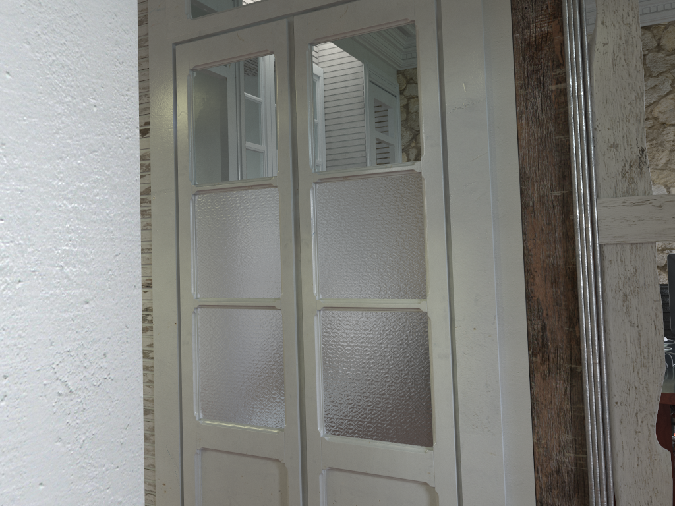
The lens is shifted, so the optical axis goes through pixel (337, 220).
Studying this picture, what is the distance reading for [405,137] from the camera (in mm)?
1772

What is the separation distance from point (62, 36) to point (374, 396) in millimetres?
1621

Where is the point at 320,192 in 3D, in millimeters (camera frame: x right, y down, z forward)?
(-57, -92, 1900)

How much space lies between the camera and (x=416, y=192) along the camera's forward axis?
175 centimetres

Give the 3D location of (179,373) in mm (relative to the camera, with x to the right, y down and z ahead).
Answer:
(-578, 563, 2138)

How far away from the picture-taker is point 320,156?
1.90 metres

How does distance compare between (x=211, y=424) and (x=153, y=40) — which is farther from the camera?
(x=153, y=40)

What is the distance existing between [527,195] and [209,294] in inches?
45.0

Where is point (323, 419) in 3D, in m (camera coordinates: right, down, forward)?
(-0.04, 0.64, 1.87)

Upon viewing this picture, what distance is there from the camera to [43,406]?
303 mm

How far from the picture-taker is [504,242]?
5.34ft

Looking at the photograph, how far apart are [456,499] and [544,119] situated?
3.58 feet

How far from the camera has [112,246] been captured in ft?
1.14

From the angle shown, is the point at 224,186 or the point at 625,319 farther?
the point at 224,186

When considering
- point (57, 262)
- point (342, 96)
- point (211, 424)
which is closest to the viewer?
point (57, 262)

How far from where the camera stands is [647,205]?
1.47 meters

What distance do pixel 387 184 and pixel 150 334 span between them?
109 centimetres

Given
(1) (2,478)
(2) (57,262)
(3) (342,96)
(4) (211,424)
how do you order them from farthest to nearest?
(4) (211,424), (3) (342,96), (2) (57,262), (1) (2,478)

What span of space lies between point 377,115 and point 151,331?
1179 mm

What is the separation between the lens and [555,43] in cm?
158

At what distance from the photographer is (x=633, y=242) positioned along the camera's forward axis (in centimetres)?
148

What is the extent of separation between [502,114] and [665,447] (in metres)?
2.14

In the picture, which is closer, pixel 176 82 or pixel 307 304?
pixel 307 304
